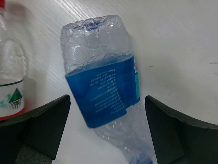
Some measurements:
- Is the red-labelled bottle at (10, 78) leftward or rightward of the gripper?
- left
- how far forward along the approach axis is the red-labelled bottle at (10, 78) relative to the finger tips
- 0.044 m
